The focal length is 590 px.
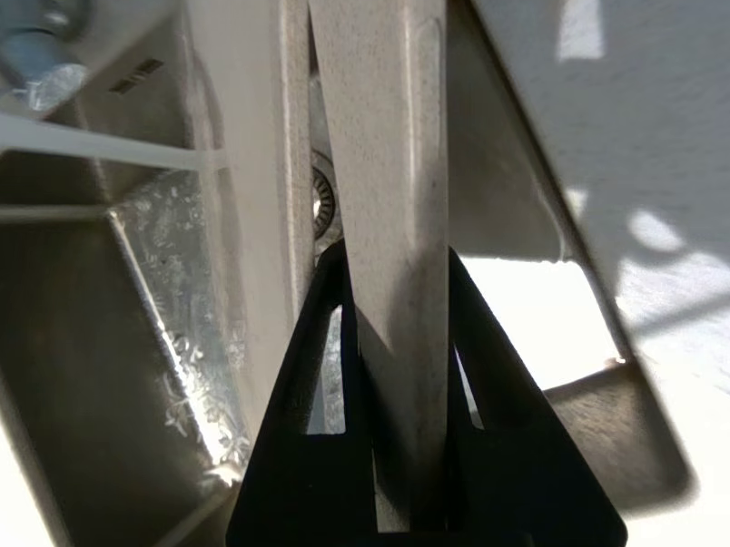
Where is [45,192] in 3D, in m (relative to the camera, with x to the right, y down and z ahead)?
(-0.343, -0.087, 0.603)

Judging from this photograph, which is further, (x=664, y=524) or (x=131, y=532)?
(x=131, y=532)

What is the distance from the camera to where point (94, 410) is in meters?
0.63

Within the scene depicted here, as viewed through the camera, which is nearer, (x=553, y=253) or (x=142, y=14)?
(x=553, y=253)

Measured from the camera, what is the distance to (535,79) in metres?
0.32

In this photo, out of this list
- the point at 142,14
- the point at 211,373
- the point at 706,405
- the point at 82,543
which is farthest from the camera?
the point at 211,373

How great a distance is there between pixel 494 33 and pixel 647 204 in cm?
12.3

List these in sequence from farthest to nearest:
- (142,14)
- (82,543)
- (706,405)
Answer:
(82,543) → (142,14) → (706,405)

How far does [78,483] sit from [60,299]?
204 millimetres

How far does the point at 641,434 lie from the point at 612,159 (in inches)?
5.73

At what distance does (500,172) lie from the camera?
333 millimetres

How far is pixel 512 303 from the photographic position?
335mm

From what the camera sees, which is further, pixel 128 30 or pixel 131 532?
pixel 131 532

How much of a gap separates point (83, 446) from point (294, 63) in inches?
23.92

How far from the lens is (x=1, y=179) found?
54.8 centimetres

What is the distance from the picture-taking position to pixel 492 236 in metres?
0.34

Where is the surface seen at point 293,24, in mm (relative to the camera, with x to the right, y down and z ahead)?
(-15, -52, 121)

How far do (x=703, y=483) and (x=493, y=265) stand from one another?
154 mm

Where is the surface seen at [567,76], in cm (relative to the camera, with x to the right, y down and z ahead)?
(10.6, -10.4, 31.4)

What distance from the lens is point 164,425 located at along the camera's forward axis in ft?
2.29

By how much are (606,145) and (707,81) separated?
5.2 centimetres

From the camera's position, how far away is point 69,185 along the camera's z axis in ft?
2.02

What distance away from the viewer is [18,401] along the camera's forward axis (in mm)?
567
